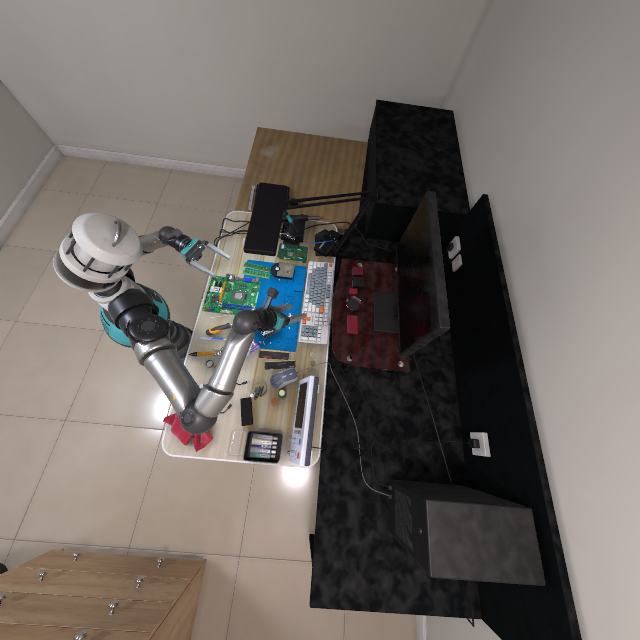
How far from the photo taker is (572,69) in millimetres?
878

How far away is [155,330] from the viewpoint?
0.753 metres

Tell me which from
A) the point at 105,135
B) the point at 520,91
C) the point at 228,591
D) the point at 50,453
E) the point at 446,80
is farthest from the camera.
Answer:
the point at 105,135

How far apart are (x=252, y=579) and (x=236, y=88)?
3.088 meters

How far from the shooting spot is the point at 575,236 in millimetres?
804

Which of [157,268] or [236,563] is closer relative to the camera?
[236,563]

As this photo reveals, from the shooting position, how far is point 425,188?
1405mm

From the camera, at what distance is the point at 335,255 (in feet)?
4.581

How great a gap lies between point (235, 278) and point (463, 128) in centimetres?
156.2

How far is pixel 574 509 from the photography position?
2.368ft

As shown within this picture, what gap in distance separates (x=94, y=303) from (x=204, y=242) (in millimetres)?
1568

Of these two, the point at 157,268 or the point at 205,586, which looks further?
the point at 157,268

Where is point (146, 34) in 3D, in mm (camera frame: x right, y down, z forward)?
(-1080, -1778, 1666)

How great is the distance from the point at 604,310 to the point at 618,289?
5.9 centimetres

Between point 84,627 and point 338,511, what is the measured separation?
3.040 feet

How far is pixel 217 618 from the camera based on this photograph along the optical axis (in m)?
1.387

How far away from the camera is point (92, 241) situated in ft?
1.887

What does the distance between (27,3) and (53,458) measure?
2.702 m

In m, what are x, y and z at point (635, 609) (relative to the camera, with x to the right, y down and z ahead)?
(0.680, 0.624, 0.577)

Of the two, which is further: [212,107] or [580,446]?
[212,107]

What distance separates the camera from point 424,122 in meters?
1.619

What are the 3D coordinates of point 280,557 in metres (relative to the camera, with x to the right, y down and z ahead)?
(-0.222, 1.334, 1.502)

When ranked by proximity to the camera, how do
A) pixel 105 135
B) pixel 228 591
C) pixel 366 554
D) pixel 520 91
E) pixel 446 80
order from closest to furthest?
pixel 366 554 < pixel 520 91 < pixel 228 591 < pixel 446 80 < pixel 105 135
